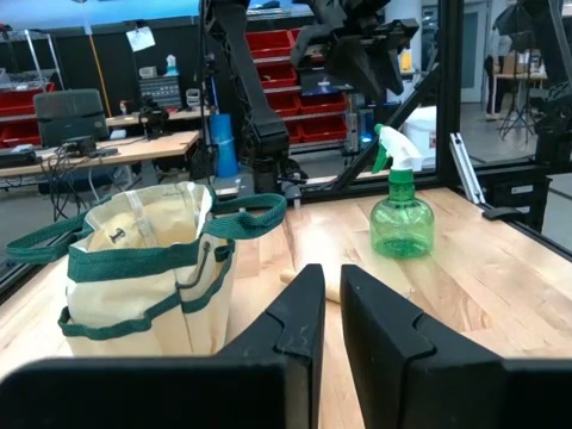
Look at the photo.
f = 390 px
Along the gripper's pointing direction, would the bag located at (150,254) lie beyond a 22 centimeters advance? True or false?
false
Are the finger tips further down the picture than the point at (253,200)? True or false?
true
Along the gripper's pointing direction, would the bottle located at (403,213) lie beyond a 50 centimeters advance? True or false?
false
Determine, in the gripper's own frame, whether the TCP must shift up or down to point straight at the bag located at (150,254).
down
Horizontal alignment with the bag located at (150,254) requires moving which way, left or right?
left
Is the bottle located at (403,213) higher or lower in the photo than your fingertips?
higher
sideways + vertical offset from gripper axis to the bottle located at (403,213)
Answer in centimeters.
12.4 to the right / 11.0 down
